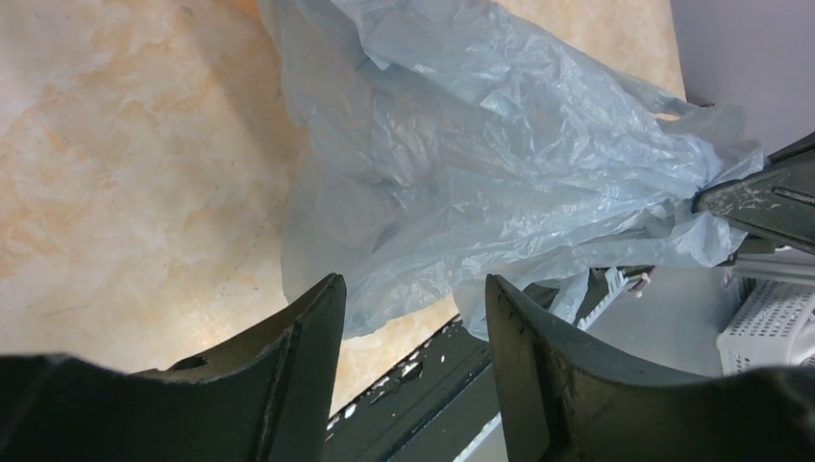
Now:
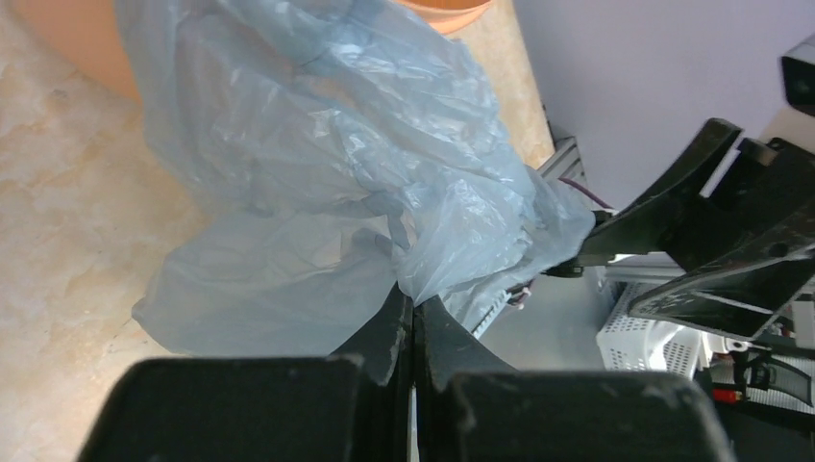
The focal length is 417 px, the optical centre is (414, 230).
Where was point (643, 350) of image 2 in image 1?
[784, 361]
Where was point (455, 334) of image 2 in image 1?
on the gripper
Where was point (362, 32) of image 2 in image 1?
out of view
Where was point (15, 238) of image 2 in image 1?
[140, 164]
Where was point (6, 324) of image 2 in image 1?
[130, 254]
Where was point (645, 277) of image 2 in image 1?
[783, 275]
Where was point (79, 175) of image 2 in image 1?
[201, 101]
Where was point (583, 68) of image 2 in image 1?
[740, 19]
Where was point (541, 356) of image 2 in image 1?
[655, 353]
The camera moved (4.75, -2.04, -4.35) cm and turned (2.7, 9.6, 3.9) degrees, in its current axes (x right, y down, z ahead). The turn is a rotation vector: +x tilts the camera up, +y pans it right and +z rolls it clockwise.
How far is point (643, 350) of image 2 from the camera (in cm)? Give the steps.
Same point in image 1: (784, 361)
Lens distortion: small
With the camera's turn undone = (784, 361) rotated by (-2.7, -9.6, -3.9) degrees = (686, 345)
Shift in x = 686 − 643 = 43 px
Pixels from centre = 686 − 414 = 272 px
Depth = (focal length × move right − pixels from centre × move ahead) ÷ shift = (417 × 4.75 − 272 × (-4.35)) ÷ 43 = (1980.75 − (-1183.2)) ÷ 43 = 3163.95 ÷ 43 = 73.6 cm
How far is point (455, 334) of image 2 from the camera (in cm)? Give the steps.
Same point in image 1: it moves with the camera, so can't triangulate
Estimated depth ≈ 9.1 cm
